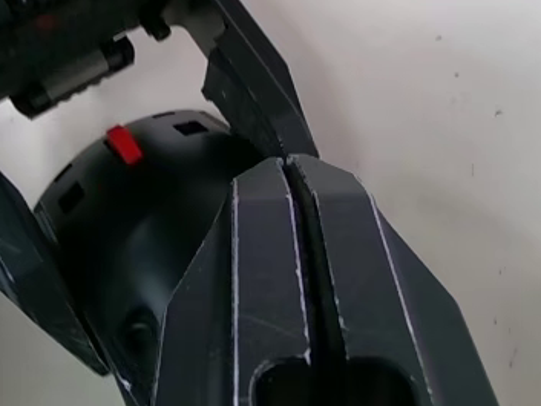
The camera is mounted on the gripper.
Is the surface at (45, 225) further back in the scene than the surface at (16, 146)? no
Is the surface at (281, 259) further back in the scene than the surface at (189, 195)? no
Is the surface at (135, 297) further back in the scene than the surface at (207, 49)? no
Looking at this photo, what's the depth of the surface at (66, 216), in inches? 6.0
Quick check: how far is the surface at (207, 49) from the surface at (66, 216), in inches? 2.3
